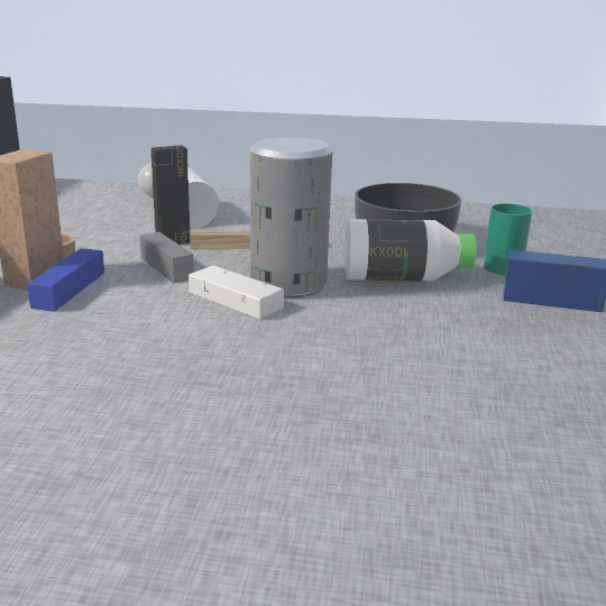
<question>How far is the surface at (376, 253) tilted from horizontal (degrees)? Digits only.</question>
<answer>76</answer>
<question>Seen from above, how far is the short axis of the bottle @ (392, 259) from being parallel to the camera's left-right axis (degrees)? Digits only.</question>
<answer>88</answer>
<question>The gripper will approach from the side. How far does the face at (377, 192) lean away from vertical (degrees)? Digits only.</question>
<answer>2</answer>
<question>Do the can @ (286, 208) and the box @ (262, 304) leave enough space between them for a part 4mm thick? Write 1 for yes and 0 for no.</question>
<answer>1</answer>
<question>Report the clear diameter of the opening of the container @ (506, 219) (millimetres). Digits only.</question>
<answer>33</answer>
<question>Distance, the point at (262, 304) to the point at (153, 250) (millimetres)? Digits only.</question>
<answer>146</answer>
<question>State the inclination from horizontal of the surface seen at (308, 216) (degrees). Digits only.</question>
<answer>90</answer>
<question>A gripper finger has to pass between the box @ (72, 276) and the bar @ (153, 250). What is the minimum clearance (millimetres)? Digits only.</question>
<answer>43</answer>
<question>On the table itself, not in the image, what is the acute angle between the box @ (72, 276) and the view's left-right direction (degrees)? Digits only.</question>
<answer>77</answer>
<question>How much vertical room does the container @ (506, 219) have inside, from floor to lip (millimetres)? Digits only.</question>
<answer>49</answer>
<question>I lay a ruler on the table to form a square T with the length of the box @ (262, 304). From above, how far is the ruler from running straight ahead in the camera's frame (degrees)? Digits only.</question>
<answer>38</answer>
